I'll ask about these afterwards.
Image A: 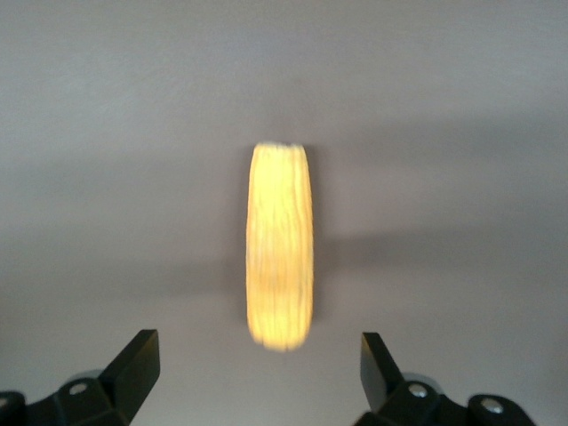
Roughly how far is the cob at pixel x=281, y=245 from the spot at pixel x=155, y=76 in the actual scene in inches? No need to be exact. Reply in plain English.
Close to 6 in.

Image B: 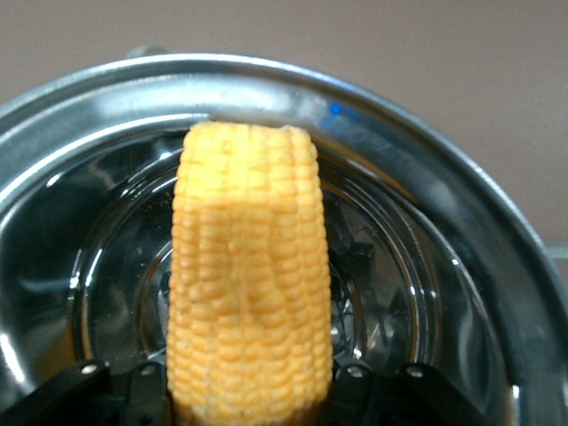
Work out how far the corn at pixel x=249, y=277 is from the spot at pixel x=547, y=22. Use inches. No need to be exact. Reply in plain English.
Somewhere around 10 in.

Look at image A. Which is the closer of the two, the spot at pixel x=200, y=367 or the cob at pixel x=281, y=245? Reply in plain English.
The closer one is the cob at pixel x=281, y=245.

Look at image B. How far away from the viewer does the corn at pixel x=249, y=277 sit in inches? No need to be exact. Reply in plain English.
Looks like 4 in.

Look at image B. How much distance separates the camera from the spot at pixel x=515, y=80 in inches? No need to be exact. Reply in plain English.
I'd say 9 in.

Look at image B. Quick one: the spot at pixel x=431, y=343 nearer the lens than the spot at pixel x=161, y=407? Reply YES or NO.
NO

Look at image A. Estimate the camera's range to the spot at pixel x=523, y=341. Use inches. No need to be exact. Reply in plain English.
Estimated at 12 in.

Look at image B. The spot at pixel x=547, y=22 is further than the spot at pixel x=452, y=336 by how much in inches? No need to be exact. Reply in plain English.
Roughly 3 in farther from the camera.

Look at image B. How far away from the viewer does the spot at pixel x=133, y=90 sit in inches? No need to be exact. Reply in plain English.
Roughly 4 in.

